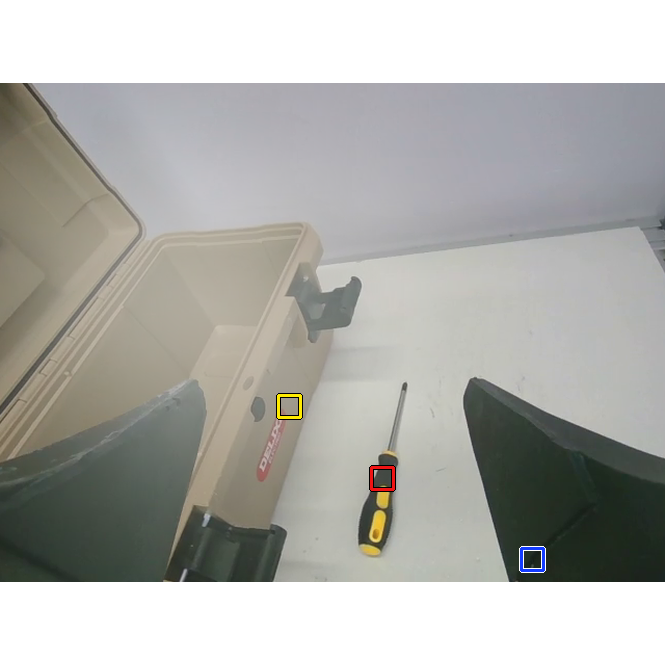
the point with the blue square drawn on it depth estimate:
98 millimeters.
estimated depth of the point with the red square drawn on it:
450 millimeters.
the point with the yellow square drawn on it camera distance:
493 millimeters.
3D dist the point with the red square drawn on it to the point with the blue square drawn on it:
365 millimeters.
